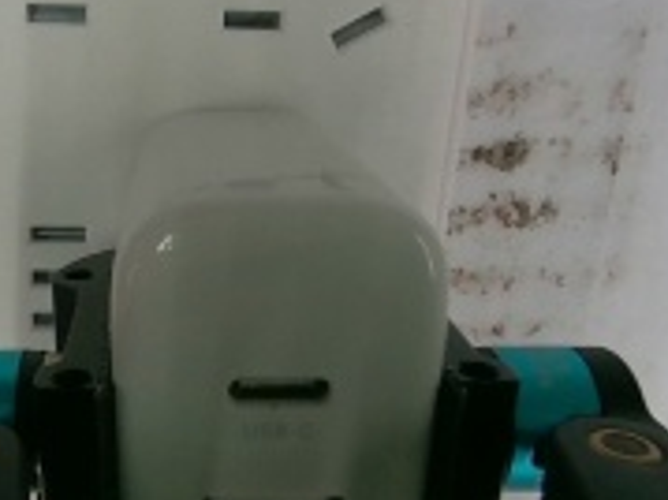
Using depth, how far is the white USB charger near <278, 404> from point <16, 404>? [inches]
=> 1.1 in
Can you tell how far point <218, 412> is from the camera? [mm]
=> 74 mm
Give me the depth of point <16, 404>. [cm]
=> 7.7 cm
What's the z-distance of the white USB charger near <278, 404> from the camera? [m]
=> 0.075 m
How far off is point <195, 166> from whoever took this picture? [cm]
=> 7.5 cm
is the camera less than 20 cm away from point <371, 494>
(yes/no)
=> yes
